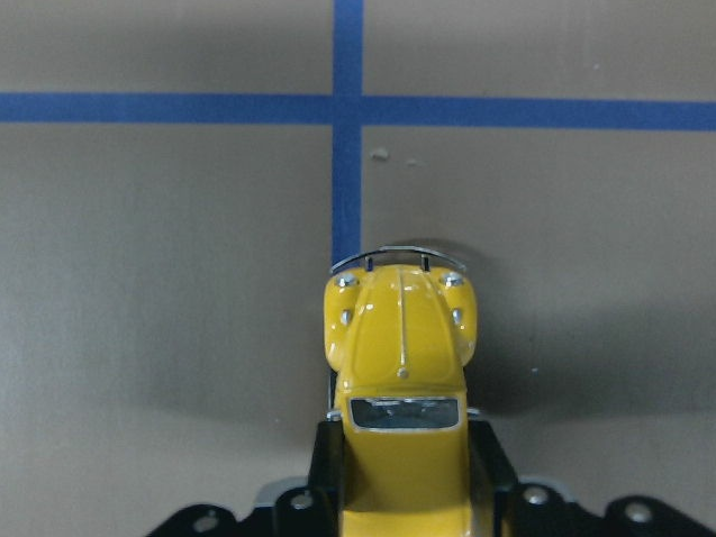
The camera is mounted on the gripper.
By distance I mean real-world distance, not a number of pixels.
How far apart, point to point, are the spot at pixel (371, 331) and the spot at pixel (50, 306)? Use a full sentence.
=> The spot at pixel (50, 306) lies at a distance from the spot at pixel (371, 331) of about 115 mm.
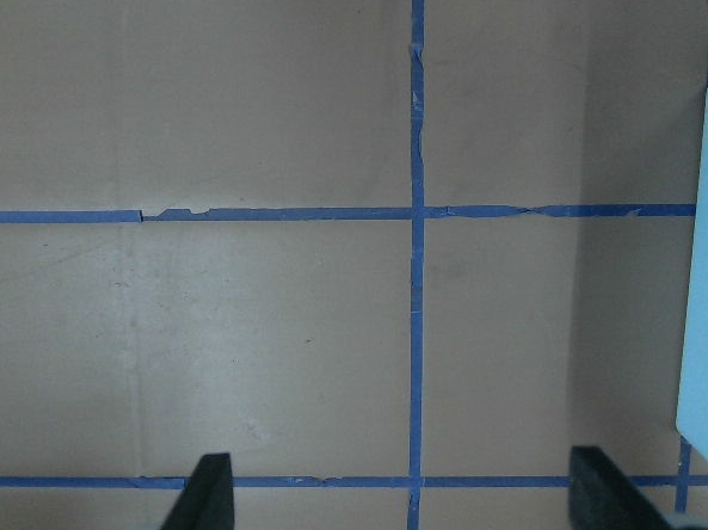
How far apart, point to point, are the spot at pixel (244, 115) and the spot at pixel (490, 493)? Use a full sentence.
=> The spot at pixel (490, 493) lies at a distance from the spot at pixel (244, 115) of about 392 mm.
